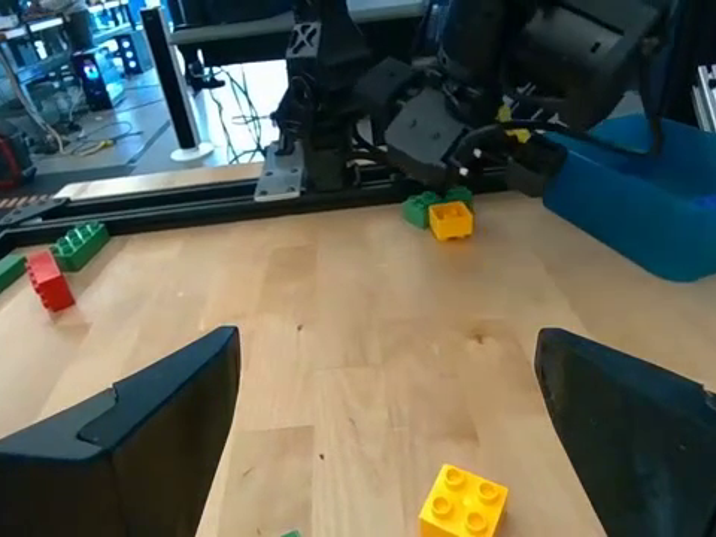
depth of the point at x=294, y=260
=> 17.6 inches
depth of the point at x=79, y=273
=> 18.3 inches
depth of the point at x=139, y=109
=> 172.6 inches
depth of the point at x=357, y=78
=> 17.7 inches
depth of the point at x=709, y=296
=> 13.8 inches
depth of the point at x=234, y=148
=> 131.6 inches
